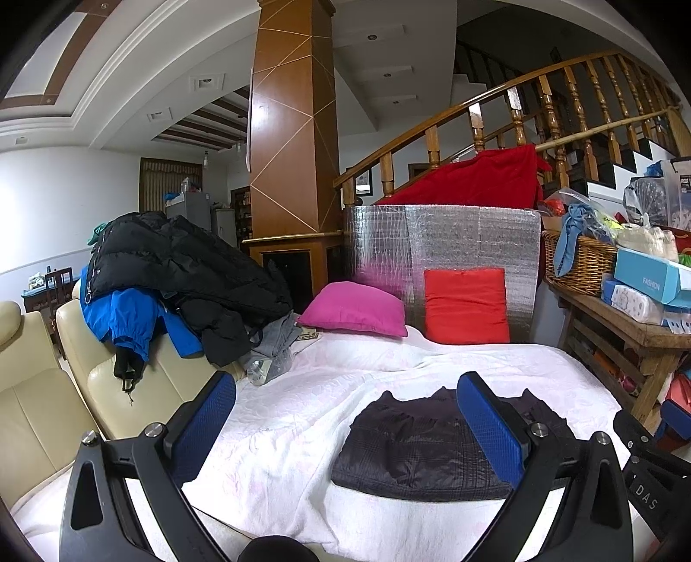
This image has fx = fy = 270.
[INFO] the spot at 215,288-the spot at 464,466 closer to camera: spot at 464,466
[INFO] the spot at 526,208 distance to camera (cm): 106
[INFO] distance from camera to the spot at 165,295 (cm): 67
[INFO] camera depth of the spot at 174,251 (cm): 74
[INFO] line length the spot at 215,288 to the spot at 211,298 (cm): 4
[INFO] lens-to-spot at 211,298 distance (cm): 79
